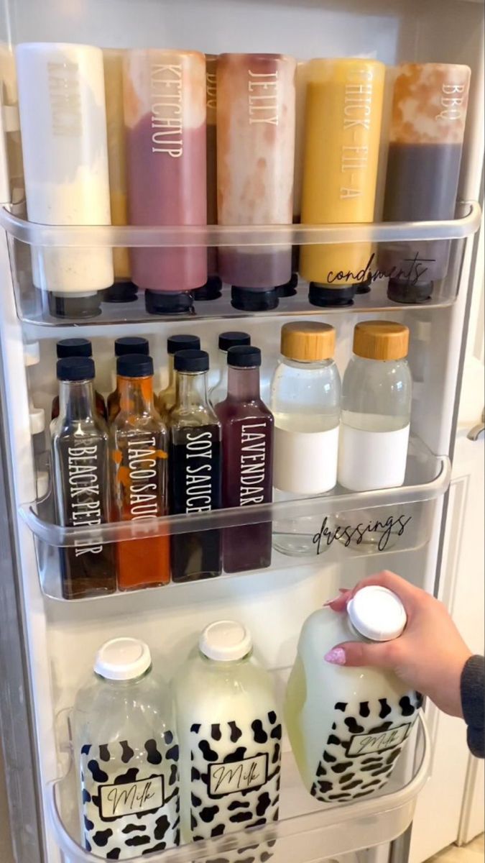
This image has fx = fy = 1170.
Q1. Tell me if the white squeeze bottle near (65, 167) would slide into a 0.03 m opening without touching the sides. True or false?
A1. False.

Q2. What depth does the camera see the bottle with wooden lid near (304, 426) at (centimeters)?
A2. Seen from the camera, the bottle with wooden lid near (304, 426) lies at a depth of 99.4 cm.

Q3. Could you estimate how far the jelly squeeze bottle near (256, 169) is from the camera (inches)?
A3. The camera is separated from the jelly squeeze bottle near (256, 169) by 34.6 in.

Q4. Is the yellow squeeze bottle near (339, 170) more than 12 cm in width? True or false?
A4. False.

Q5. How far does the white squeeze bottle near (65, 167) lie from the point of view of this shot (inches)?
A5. From the viewpoint of this photo, the white squeeze bottle near (65, 167) is 33.1 in away.

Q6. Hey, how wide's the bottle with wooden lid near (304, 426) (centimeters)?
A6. The physical width of the bottle with wooden lid near (304, 426) comes out to 5.3 cm.

